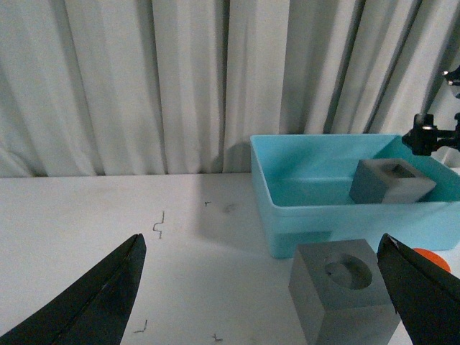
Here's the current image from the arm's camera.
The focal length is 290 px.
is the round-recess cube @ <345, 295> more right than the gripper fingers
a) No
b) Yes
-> b) Yes
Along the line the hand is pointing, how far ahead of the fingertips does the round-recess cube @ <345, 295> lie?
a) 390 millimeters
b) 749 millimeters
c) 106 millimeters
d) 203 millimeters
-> c) 106 millimeters
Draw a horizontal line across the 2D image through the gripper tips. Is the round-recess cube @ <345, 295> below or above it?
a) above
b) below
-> b) below
